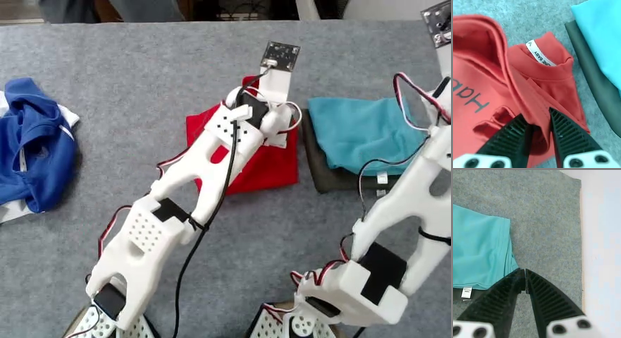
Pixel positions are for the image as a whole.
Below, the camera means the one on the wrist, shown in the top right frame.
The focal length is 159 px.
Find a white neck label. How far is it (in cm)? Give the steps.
Location: (540, 54)
Edge pixels: (528, 42), (549, 65)
Size in the image = sqrt((549 - 528)^2 + (65 - 42)^2) = 31 px
Real size: about 3.5 cm
Depth = focal length * real size / size in the image = 159 * 3.5 / 31 = 18.0 cm
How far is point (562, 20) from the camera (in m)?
0.208
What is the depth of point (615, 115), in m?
0.192
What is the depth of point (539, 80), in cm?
17.8
